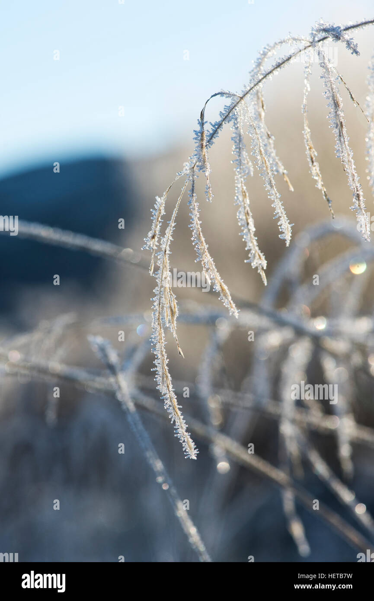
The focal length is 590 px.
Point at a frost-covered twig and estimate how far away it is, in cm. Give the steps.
Location: (147, 442)
Edges: (96, 336), (204, 559)
Apparent span = √((204 - 96)² + (559 - 336)²) = 248 px
Actual span ≈ 8.0 cm
Distance = focal length · actual span / apparent span = 590 · 8.0 / 248 = 19.0 cm
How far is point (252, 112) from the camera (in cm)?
14.9
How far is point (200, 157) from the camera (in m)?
0.134
